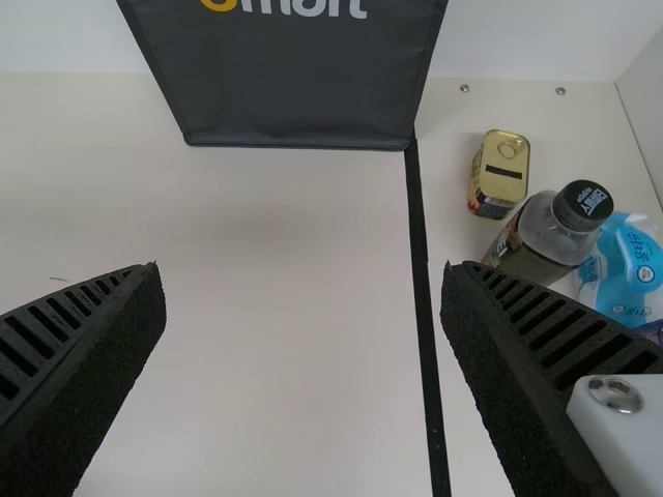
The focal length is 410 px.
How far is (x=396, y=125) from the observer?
1.666 ft

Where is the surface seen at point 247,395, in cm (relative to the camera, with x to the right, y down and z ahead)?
(-8.7, 14.9, 41.1)

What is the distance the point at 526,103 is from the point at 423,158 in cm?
19.2

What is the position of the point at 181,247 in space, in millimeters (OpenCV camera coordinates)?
(-178, 0, 481)

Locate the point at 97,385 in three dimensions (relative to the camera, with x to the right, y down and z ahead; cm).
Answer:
(-4.6, 2.7, 8.0)

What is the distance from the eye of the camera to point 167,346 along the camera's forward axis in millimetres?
431

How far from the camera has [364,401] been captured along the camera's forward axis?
0.411 meters

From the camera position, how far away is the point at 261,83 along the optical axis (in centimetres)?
45.2

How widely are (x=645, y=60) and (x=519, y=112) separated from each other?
0.173 metres

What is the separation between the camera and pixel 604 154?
549 millimetres

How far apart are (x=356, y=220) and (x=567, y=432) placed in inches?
17.46

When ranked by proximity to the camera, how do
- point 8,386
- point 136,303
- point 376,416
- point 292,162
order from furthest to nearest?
point 292,162
point 376,416
point 136,303
point 8,386

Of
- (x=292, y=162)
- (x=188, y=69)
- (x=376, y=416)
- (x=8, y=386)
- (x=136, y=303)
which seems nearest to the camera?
(x=8, y=386)

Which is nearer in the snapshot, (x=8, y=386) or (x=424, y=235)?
(x=8, y=386)

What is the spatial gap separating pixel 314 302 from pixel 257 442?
151 millimetres

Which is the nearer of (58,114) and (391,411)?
(391,411)

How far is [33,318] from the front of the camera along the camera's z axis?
0.081 metres

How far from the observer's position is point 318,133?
52.6cm

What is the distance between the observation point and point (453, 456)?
0.390 meters

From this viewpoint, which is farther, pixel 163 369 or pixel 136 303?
pixel 163 369

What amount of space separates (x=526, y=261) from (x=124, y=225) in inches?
17.67

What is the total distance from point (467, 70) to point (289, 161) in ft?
0.989

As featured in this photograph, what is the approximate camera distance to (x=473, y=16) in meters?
0.518
